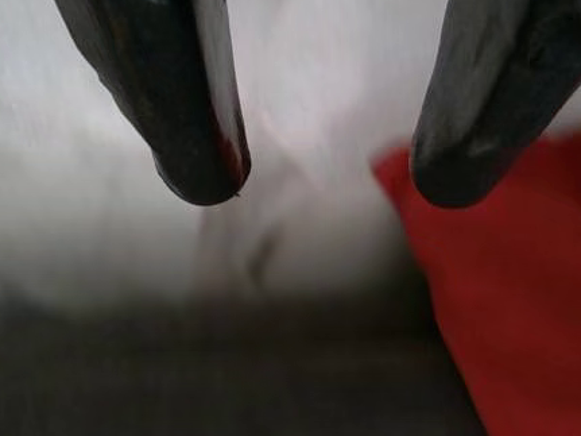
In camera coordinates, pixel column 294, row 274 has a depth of 818 mm.
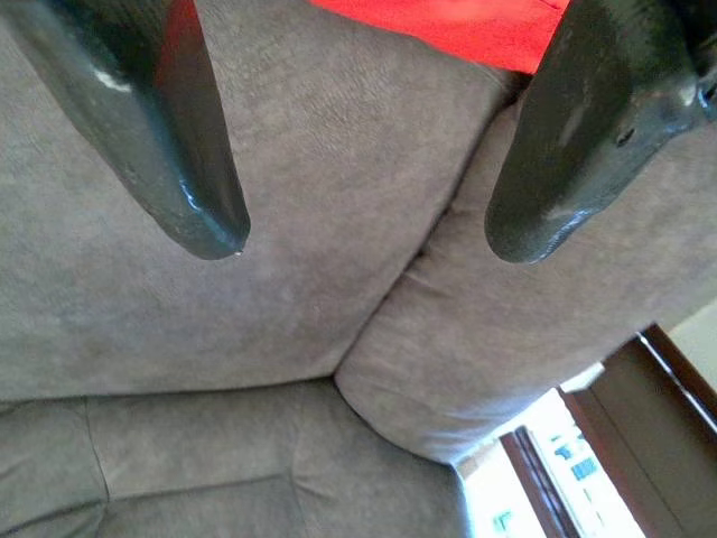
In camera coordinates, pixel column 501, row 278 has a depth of 427 mm.
